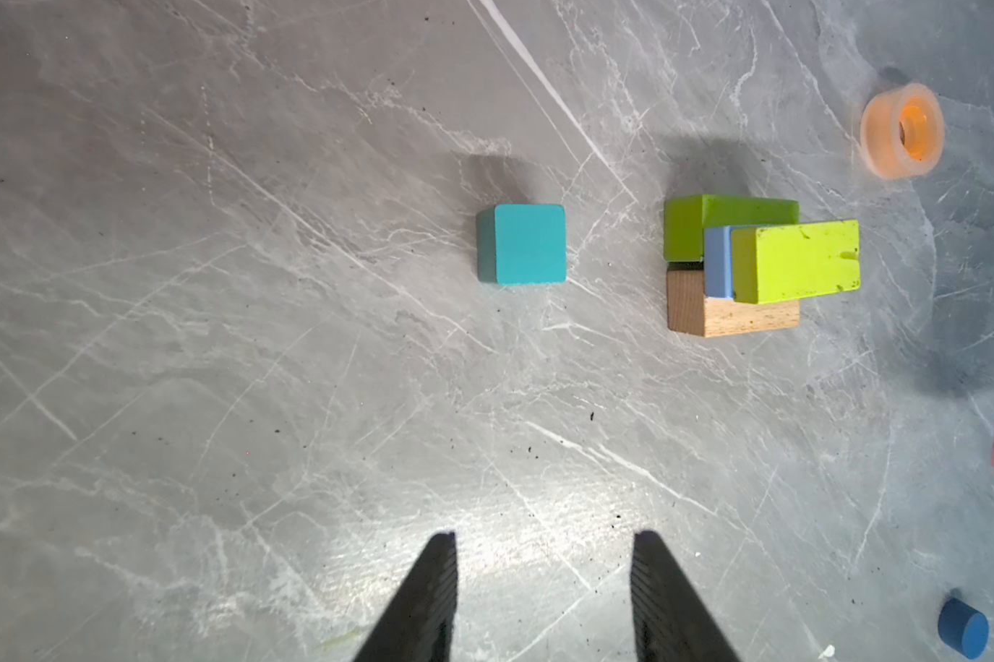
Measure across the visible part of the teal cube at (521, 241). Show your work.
Real size ≈ 3.0 cm
Edges: (521, 204), (521, 285)
Size in the image = 285 - 204 = 81 px
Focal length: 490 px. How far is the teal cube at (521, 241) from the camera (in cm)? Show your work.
Distance = focal length · real size / size in the image = 490 · 3.0 / 81 = 18.1 cm
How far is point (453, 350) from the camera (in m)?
0.213
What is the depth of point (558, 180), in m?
0.230
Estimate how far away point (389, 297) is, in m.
0.203
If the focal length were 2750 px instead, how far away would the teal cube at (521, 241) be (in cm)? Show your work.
Distance = focal length · real size / size in the image = 2750 · 3.0 / 81 = 101.9 cm
